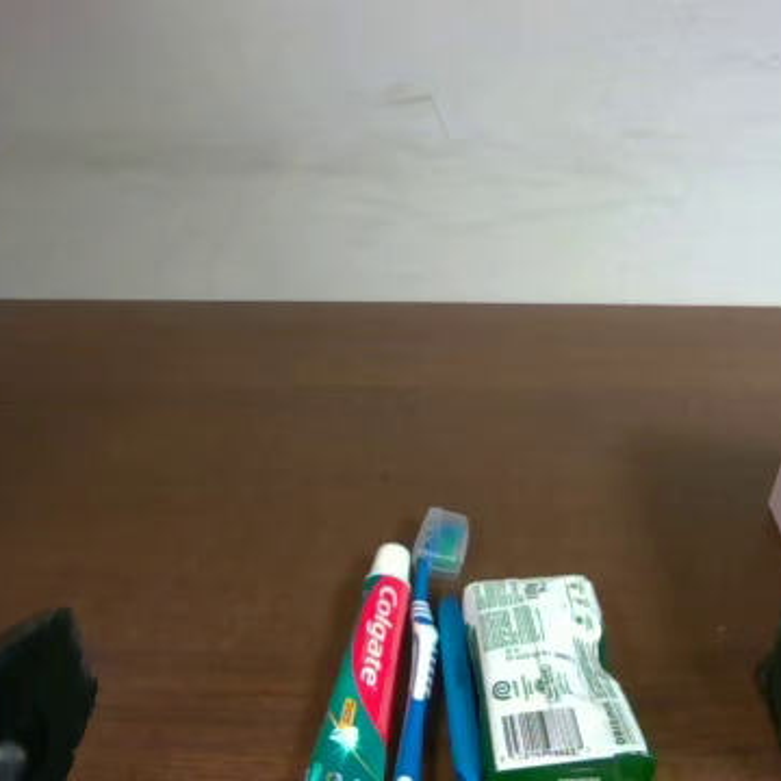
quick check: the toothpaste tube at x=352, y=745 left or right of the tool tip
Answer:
left
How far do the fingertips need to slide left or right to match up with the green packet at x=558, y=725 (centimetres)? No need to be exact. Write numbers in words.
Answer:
right: four centimetres
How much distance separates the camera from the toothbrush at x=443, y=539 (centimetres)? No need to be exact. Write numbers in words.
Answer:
thirty-four centimetres
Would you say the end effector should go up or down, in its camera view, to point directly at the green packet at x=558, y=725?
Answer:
down
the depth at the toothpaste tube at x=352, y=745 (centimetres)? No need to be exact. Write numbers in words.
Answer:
twenty-five centimetres
